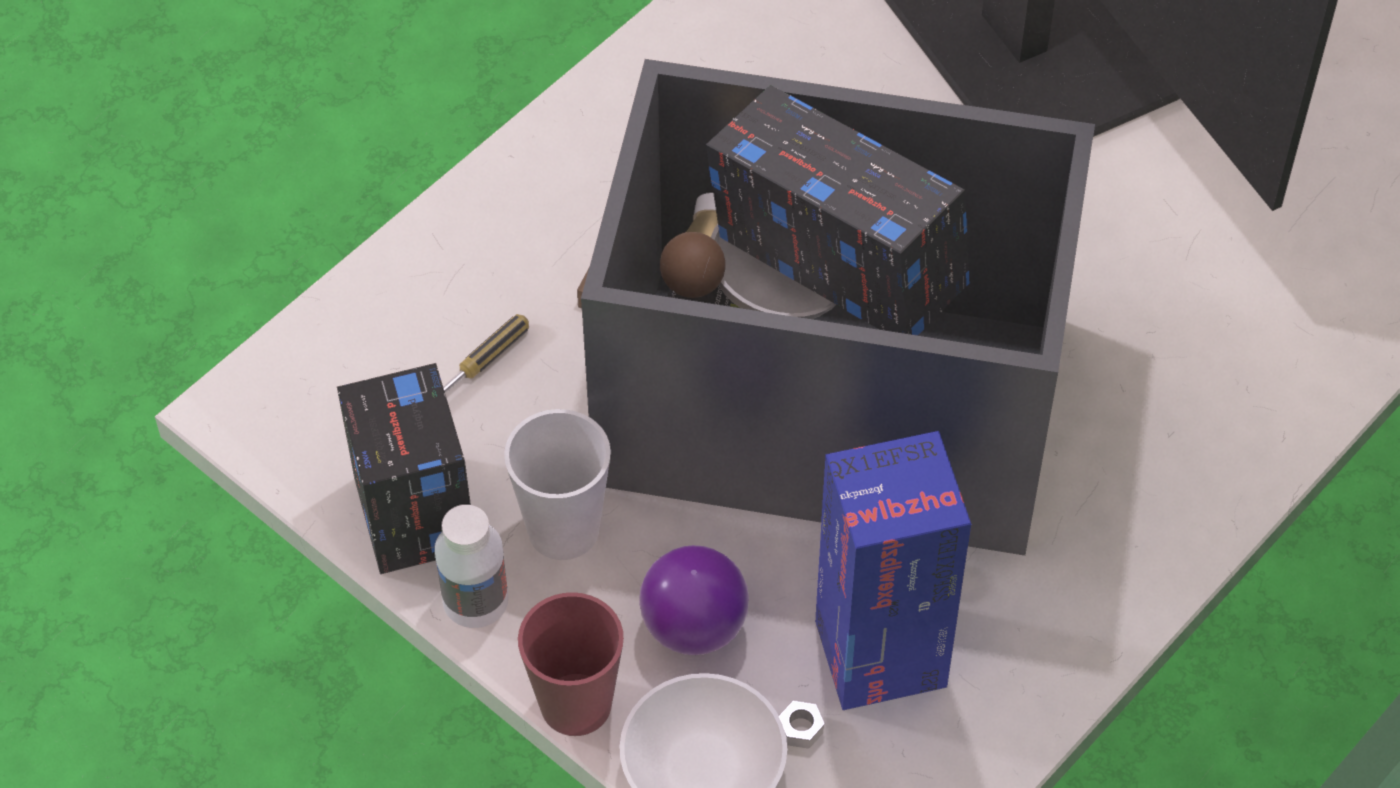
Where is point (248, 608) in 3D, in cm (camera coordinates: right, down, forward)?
(-43.8, 20.8, 276.5)

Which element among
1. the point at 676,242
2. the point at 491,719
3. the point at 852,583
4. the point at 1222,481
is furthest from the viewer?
the point at 491,719

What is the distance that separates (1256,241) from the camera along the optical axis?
2.084m

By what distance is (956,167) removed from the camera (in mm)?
1909

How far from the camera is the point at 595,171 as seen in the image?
2122mm

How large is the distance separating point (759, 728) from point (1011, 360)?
29.6 cm

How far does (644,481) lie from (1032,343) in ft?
0.989

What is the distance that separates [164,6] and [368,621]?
2.749 feet

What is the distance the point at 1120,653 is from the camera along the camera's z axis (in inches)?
74.52

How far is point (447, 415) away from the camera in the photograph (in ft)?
6.111

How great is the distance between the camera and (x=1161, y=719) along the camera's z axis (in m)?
2.695

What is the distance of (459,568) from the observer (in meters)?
1.846

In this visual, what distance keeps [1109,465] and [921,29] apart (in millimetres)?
406

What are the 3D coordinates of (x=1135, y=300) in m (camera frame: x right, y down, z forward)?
(0.314, -0.067, 2.054)

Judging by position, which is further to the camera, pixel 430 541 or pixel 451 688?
pixel 451 688

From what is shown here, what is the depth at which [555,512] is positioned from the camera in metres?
1.868

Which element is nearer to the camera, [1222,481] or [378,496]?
[378,496]
